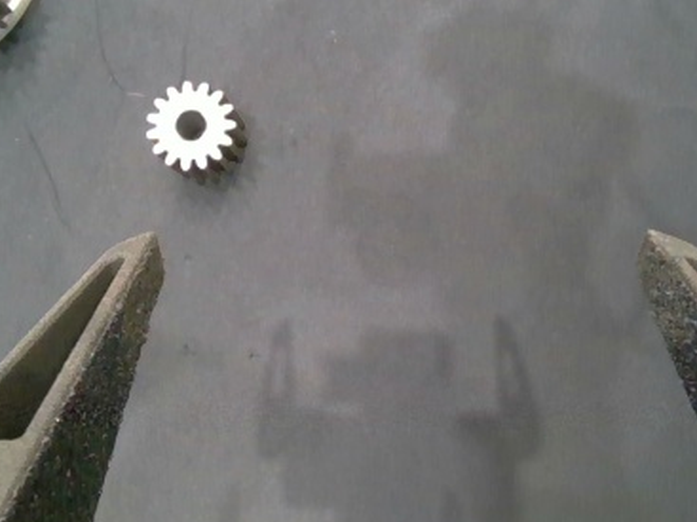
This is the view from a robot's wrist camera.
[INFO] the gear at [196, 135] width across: 4 centimetres.
